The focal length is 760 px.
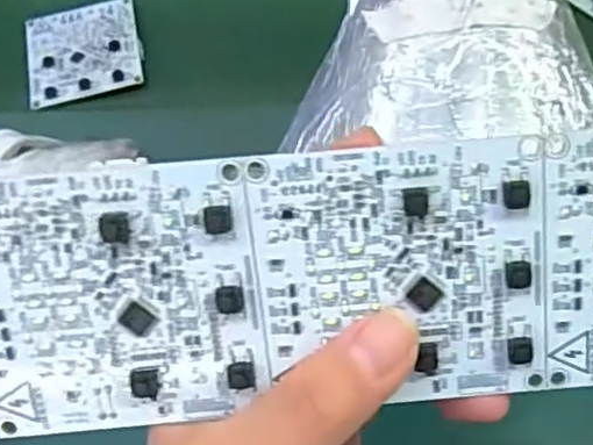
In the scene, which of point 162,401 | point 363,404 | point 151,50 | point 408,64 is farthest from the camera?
point 151,50

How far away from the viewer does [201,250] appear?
0.188 metres

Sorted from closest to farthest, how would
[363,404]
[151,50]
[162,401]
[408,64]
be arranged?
[363,404]
[162,401]
[408,64]
[151,50]

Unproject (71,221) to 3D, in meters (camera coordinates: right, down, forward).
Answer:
(-0.052, 0.000, 0.188)

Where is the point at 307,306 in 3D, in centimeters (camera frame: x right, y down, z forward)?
(0.3, 2.1, 18.9)

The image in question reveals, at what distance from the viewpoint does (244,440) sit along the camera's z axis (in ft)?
0.594

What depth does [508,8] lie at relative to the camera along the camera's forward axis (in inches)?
10.22

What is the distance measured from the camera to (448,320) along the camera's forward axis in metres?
0.187

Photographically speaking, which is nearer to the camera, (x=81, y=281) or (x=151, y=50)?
(x=81, y=281)

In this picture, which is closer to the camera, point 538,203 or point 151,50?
point 538,203

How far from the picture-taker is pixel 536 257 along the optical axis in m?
0.181

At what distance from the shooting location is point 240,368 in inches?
7.51

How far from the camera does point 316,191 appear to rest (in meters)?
0.182

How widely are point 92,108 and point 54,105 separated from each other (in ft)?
0.071

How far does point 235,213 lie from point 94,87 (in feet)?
1.051

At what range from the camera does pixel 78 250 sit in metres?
0.189

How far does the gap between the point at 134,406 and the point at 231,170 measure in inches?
2.61

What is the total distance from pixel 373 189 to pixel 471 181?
23 millimetres

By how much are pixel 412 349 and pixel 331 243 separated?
0.032 metres

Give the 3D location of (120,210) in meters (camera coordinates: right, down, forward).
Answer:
(-0.040, -0.002, 0.186)

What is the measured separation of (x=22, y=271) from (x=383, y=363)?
89mm

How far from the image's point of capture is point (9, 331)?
196 mm
